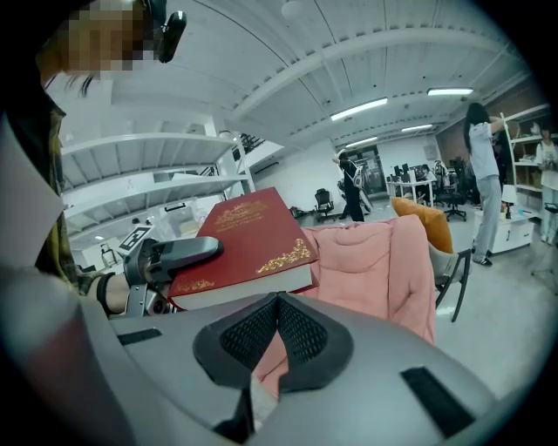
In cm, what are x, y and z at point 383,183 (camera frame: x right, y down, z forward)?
(416.8, -174.8, 431.3)

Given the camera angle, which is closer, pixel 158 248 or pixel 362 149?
pixel 158 248

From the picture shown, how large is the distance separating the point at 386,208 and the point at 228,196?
14.965 ft

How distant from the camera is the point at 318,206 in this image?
4.368m

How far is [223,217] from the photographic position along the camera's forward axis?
0.779 feet

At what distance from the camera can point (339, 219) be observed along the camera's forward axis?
3.918m

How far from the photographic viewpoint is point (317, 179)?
14.464 ft

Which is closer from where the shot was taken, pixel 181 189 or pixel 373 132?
pixel 181 189

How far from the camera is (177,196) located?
1.107 meters

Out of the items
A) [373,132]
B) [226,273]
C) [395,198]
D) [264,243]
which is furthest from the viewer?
[373,132]

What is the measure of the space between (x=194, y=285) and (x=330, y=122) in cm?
409.8

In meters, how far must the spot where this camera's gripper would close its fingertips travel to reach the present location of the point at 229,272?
0.045

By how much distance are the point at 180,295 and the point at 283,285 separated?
0.108 meters

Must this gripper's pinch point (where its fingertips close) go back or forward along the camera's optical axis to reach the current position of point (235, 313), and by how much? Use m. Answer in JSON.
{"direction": "back", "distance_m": 0.035}

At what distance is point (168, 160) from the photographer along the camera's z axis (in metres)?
1.100

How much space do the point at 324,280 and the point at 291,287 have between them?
0.593 m

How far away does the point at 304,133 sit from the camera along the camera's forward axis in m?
3.218

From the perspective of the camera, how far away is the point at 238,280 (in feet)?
0.367

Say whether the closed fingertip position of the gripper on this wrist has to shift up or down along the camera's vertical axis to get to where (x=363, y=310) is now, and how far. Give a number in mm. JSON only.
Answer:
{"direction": "down", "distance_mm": 317}

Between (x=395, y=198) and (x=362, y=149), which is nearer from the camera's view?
(x=395, y=198)

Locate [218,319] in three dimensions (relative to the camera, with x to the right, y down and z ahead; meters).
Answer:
(-0.034, 0.052, 0.061)

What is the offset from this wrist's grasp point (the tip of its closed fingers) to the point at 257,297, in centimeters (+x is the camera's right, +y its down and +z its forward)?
(-1.0, 0.3, -0.9)

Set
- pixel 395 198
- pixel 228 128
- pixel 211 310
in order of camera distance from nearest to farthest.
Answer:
pixel 211 310
pixel 395 198
pixel 228 128

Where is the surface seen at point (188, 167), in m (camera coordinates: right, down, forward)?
(-1.151, -0.762, 1.412)

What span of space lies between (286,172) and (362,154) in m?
3.242

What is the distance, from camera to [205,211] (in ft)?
3.375

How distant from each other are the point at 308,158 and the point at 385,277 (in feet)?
15.697
